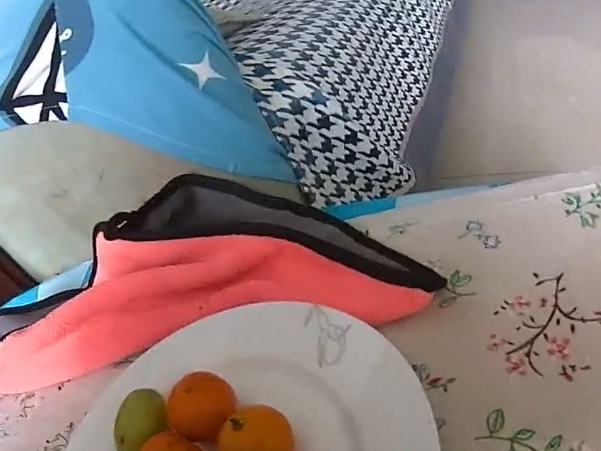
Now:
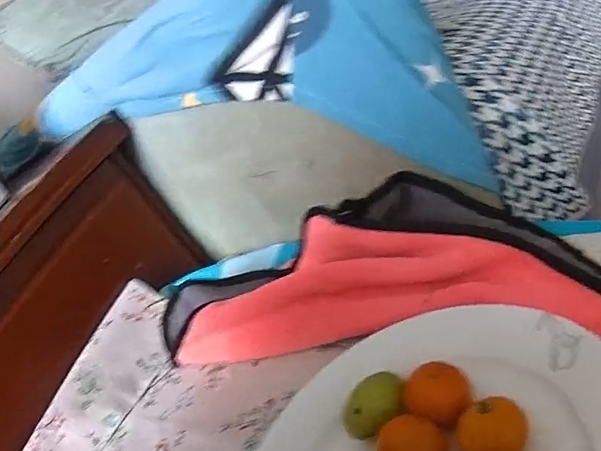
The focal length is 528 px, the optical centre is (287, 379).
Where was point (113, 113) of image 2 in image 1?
out of view
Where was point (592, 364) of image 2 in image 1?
[361, 355]
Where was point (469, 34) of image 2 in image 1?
[277, 23]
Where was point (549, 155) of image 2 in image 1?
[355, 136]
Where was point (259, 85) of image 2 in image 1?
[41, 107]
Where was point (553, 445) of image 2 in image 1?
[321, 446]
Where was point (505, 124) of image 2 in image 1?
[299, 110]
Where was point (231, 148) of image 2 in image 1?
[29, 172]
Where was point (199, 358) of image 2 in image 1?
[10, 388]
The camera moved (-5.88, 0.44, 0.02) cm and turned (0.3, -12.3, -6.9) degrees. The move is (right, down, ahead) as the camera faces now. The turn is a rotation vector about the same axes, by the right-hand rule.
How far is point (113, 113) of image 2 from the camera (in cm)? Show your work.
In image 1: out of view, so can't triangulate
Depth by eye: about 42.7 cm
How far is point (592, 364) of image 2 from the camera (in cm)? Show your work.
In image 1: (361, 355)
Lens distortion: too large to triangulate
Depth by eye: about 20.7 cm
